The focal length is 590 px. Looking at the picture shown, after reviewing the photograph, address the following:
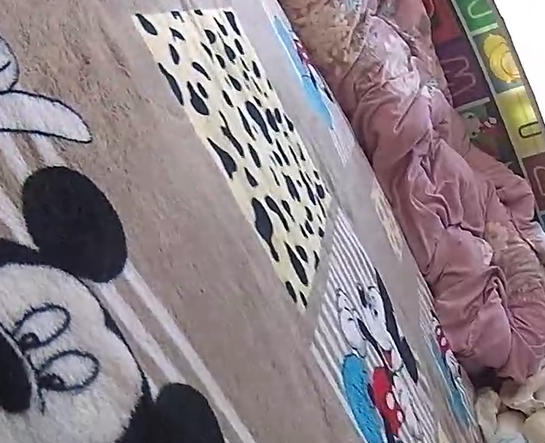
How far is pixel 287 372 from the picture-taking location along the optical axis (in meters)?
0.385

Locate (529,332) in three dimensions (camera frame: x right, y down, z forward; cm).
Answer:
(57.9, 23.6, 122.6)

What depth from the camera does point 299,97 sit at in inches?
31.25

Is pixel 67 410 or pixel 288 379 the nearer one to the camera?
pixel 67 410

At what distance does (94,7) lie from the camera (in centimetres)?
35.9

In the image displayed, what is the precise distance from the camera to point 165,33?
452 millimetres

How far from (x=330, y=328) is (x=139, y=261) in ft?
0.859

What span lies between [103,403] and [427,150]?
108.9 cm

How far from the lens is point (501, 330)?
1166 mm

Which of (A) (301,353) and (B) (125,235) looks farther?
(A) (301,353)

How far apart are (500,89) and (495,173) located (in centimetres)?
21.5

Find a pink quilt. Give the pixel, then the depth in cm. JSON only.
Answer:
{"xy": [424, 129], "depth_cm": 115.2}

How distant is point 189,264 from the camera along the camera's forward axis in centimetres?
33.0

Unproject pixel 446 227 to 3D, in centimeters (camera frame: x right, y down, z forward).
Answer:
(36.9, 0.6, 122.9)

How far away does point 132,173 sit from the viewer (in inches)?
12.44

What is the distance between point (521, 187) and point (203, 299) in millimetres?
1236

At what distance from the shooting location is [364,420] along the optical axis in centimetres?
48.9

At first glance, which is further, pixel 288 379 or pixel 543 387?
pixel 543 387
